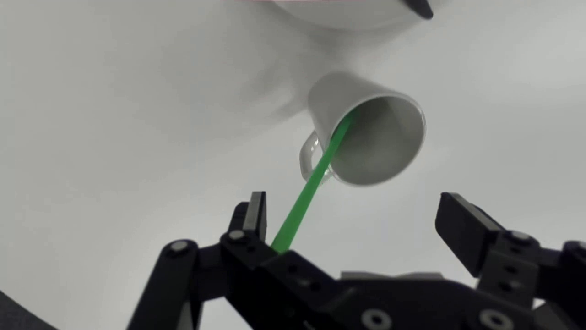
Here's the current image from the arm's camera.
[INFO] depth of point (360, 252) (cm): 49.0
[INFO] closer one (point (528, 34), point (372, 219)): point (528, 34)
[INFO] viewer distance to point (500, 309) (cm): 7.2
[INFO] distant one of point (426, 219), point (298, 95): point (426, 219)
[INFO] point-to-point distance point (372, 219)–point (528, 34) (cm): 28.6
